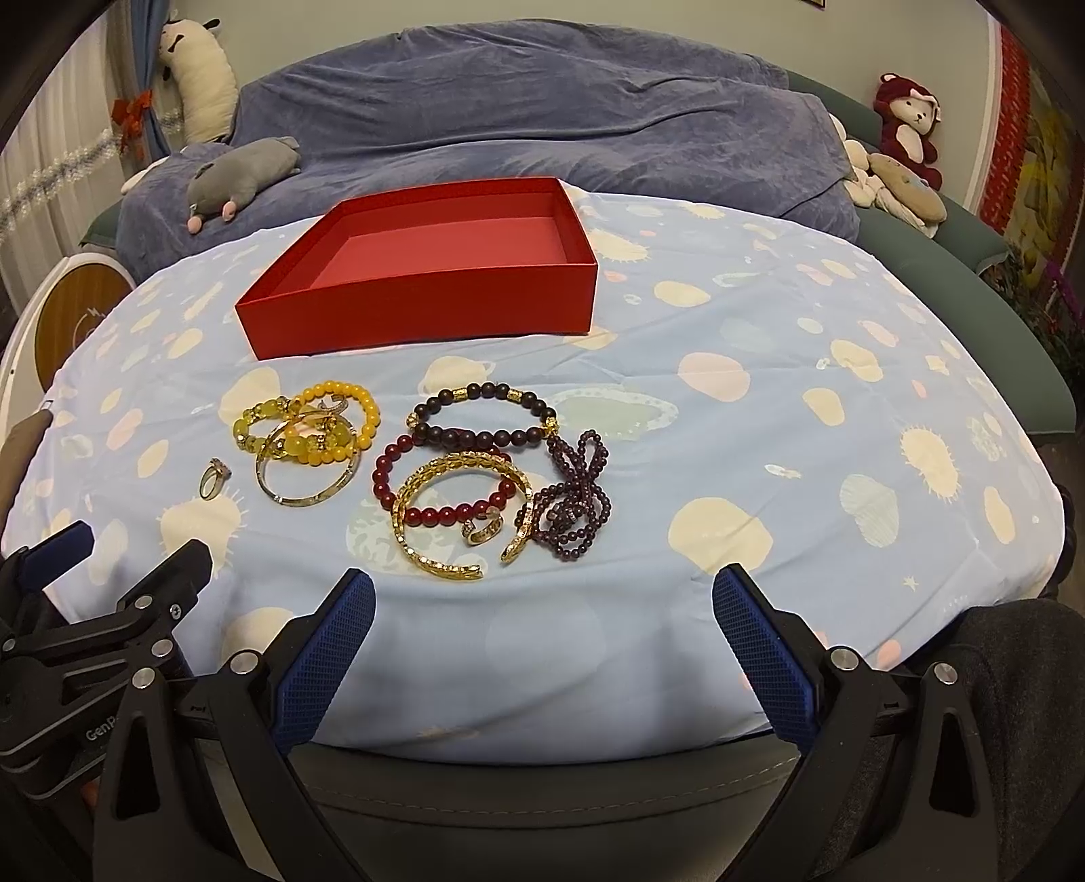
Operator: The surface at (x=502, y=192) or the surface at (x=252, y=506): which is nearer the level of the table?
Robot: surface at (x=252, y=506)
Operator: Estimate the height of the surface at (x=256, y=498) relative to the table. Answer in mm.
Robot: 0
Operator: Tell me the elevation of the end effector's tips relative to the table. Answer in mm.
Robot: 30
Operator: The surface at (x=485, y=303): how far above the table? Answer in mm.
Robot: 26
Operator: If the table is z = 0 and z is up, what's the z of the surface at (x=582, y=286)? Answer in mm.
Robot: 35
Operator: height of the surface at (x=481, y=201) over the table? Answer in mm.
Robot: 24
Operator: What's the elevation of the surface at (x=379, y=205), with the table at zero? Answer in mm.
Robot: 33
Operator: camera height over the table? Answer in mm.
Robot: 154
